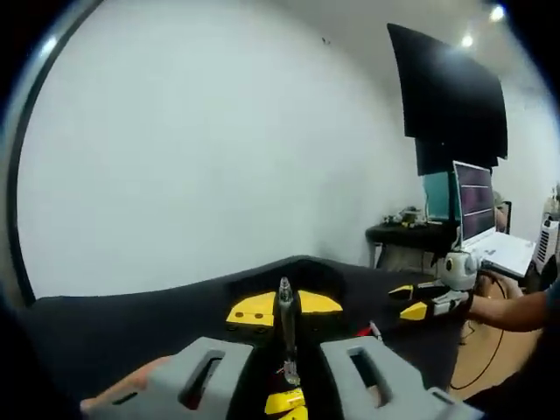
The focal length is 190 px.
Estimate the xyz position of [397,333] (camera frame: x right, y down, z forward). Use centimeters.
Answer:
(21.3, 23.0, 24.0)

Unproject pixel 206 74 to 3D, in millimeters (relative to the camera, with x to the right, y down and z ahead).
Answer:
(-295, -522, 523)

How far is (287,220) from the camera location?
790 millimetres

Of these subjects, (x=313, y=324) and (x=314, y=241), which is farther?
(x=314, y=241)

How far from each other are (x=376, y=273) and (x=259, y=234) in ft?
1.480

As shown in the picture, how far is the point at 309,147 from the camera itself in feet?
2.804

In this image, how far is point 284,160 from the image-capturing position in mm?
769

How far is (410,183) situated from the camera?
5.994 ft

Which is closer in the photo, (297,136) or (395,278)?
(395,278)

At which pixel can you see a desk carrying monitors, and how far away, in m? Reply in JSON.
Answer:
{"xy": [406, 234], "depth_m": 1.018}

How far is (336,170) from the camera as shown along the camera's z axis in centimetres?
98.9

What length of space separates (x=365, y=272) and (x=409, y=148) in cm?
201.7

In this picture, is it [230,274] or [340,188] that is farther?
[340,188]

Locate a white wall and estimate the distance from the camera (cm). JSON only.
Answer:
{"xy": [201, 149], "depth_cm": 55.2}

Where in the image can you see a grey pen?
[285, 337]

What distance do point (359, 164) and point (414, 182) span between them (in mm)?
1333

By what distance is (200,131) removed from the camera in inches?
21.40

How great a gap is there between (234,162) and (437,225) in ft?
4.678

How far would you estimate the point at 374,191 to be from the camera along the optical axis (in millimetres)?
1280

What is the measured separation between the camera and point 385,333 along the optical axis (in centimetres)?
25.1
